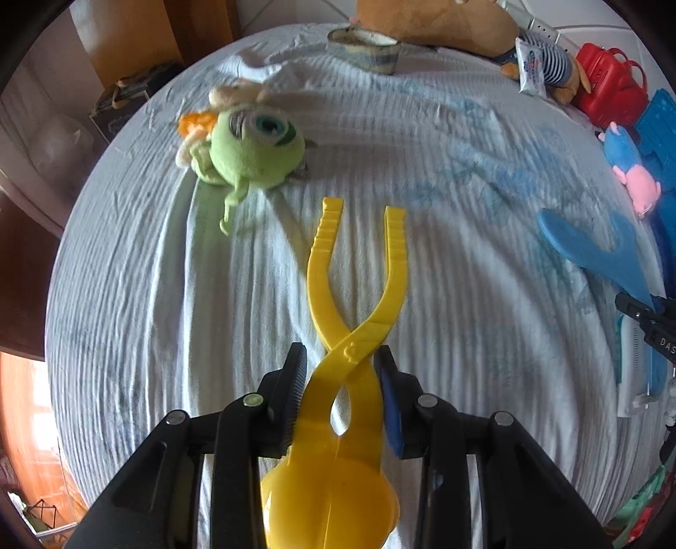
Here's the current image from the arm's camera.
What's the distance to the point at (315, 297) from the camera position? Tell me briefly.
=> The depth is 128 mm.
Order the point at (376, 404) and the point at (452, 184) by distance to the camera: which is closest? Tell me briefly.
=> The point at (376, 404) is the nearer one.
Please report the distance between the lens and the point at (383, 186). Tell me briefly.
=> It's roughly 180 mm from the lens.
